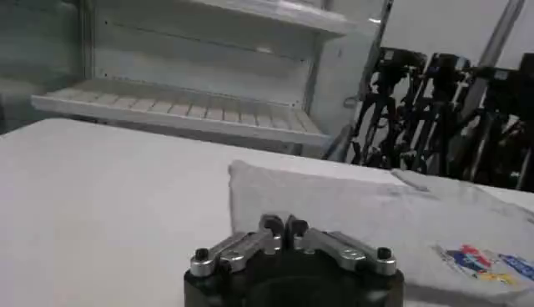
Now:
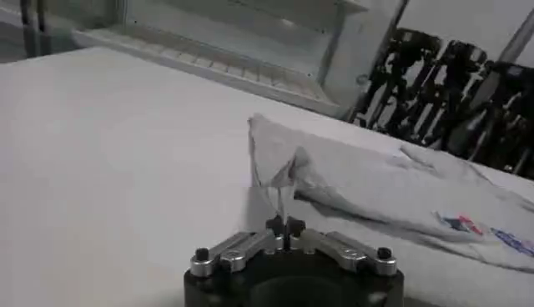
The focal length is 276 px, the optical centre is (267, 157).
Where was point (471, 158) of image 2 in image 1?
[474, 166]
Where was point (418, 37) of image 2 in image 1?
[400, 54]
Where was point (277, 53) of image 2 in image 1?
[257, 87]
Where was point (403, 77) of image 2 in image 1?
[391, 96]
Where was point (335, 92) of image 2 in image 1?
[323, 121]
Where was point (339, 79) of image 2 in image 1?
[325, 107]
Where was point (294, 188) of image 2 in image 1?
hidden
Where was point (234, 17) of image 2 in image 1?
[208, 57]
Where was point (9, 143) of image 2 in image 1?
out of view
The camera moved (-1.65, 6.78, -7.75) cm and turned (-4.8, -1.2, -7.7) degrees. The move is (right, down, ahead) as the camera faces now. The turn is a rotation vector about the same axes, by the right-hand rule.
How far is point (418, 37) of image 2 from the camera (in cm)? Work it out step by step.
Match in image 1: (400, 54)
Lens distortion: small
With the camera's turn undone = (400, 54) rotated by (4.8, 1.2, 7.7) degrees = (427, 46)
Shift in x = 427 - 418 = 9 px, too small to triangulate
Depth ≈ 101.6 cm
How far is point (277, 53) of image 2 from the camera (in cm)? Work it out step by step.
Match in image 1: (257, 87)
Lens distortion: small
With the camera's turn undone = (257, 87) rotated by (4.8, 1.2, 7.7) degrees = (274, 62)
Shift in y = 62 - 53 = 9 px, too small to triangulate
Depth ≈ 127.8 cm
